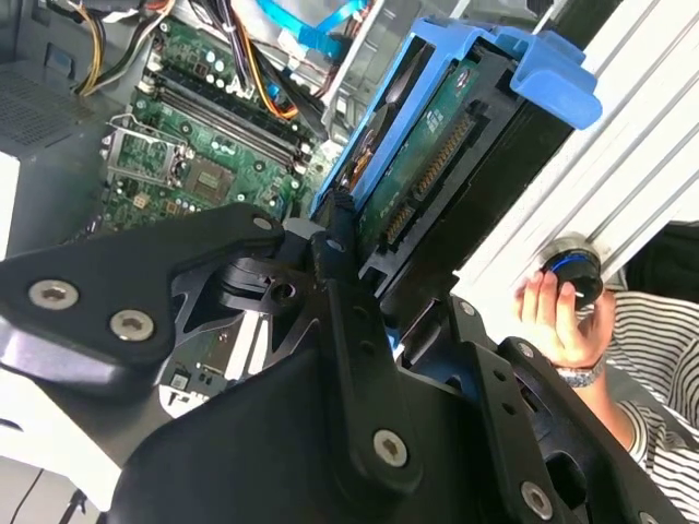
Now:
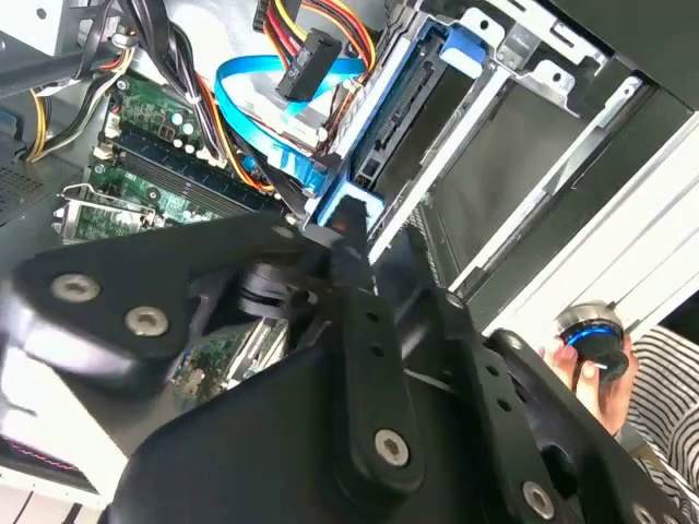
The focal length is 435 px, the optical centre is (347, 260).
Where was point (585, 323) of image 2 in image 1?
[565, 253]
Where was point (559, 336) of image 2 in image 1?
[542, 269]
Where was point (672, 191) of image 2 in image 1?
[638, 129]
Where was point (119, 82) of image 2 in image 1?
[162, 24]
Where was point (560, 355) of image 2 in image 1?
[542, 283]
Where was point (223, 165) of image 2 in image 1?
[249, 96]
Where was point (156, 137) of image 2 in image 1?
[191, 74]
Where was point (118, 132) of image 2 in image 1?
[160, 67]
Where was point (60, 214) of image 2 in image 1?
[107, 141]
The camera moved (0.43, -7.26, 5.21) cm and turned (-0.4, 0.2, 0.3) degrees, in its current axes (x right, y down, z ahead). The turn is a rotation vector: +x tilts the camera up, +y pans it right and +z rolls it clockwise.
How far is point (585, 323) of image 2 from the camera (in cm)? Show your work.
Match in image 1: (565, 253)
Lens distortion: small
Without the rotation = (565, 253) rotated by (0.4, -0.2, -0.3) degrees = (563, 249)
Disparity in y = 249 - 323 = -74 px
Pixels from centre = 249 - 260 = -11 px
Depth = (focal length * move down - pixels from centre * move ahead) / disparity = (435 * (-7.26) - (-11) * 5.21) / (-74) = (-3158.1 - (-57.31)) / (-74) = -3100.79 / (-74) = 41.9 cm
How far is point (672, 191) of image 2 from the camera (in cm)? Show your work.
Match in image 1: (638, 129)
Lens distortion: small
Without the rotation = (638, 129) rotated by (0.4, -0.2, -0.3) degrees = (636, 124)
Disparity in y = 124 - 191 = -67 px
Pixels from centre = 124 - 260 = -136 px
Depth = (focal length * move down - pixels from centre * move ahead) / disparity = (435 * (-7.26) - (-136) * 5.21) / (-67) = (-3158.1 - (-708.56)) / (-67) = -2449.54 / (-67) = 36.6 cm
